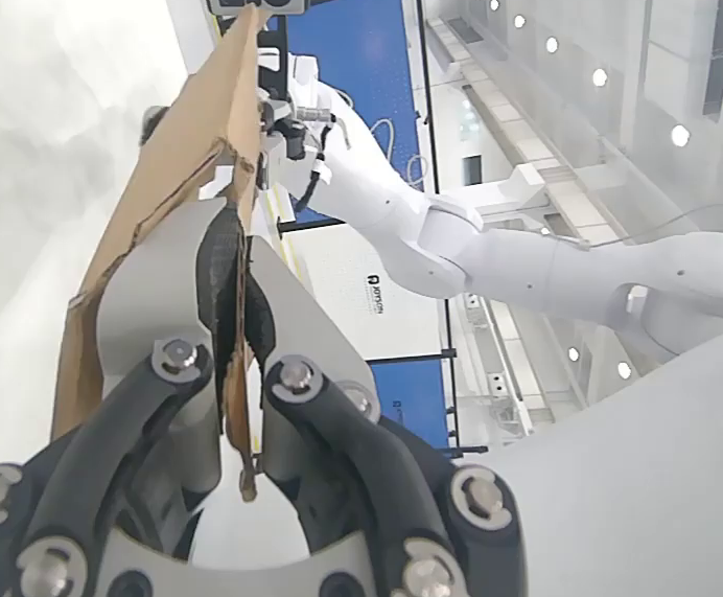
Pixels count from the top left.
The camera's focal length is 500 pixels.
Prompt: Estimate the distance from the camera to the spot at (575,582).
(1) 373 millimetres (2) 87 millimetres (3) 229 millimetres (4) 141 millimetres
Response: (1)

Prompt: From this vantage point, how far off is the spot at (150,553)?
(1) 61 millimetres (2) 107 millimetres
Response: (1)

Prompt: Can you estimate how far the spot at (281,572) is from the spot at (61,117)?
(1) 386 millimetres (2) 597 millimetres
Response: (1)

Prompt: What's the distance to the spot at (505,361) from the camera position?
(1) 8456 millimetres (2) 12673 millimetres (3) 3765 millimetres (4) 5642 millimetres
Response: (4)

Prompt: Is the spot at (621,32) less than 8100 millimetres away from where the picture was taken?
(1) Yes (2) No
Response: (1)

